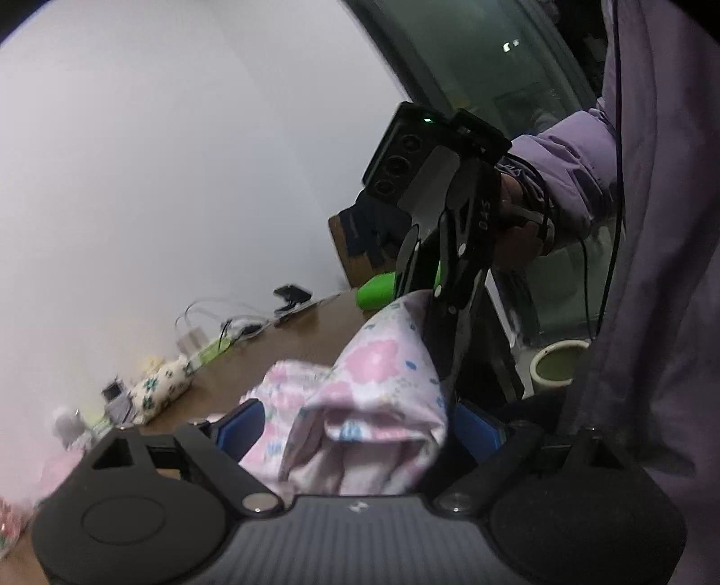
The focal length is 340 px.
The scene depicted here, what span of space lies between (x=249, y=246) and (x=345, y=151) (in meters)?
0.573

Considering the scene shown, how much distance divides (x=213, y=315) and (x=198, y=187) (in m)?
0.442

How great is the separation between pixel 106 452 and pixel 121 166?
1.061 meters

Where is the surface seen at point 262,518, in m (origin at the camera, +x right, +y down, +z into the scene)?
(-0.019, 0.037, 0.055)

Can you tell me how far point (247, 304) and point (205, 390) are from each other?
1.848ft

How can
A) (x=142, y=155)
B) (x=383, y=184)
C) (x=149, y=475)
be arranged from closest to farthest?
(x=149, y=475) → (x=383, y=184) → (x=142, y=155)

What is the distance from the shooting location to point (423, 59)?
1.035 m

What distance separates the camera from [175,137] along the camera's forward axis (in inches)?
35.22

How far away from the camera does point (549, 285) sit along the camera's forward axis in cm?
127.0

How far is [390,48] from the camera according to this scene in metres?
1.012

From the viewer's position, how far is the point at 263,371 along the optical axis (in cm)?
46.3

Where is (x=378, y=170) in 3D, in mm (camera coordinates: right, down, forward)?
(14, -118, 237)

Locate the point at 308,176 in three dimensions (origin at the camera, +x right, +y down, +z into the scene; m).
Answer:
(-0.225, -0.651, 1.356)

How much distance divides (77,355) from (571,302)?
1.743 meters

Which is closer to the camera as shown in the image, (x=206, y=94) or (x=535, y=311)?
(x=206, y=94)

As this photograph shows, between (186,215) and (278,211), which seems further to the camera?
(278,211)

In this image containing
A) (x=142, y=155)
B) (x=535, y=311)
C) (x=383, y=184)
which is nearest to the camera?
(x=383, y=184)

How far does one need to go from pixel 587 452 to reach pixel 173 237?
1.049 m

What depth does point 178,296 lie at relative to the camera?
857 millimetres

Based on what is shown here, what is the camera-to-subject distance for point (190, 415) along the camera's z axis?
432 millimetres

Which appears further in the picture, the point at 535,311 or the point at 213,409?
the point at 535,311

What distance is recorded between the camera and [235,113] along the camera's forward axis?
112.3 cm

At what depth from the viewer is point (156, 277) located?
2.655ft
